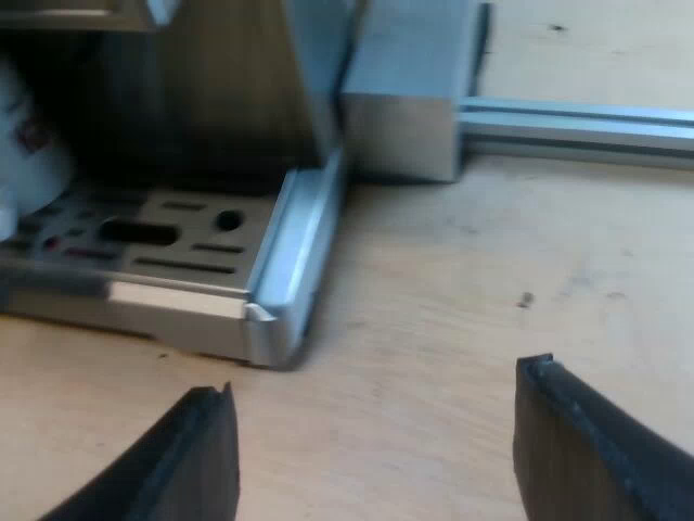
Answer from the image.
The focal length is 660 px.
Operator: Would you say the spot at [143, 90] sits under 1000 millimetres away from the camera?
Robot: Yes
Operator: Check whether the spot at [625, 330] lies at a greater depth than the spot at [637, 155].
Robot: No
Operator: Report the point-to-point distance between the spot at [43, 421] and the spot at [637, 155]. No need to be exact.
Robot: 434 millimetres
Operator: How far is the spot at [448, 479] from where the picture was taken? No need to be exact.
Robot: 364 millimetres
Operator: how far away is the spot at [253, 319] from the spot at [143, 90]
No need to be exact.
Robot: 166 millimetres
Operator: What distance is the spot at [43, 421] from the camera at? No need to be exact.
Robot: 412 millimetres
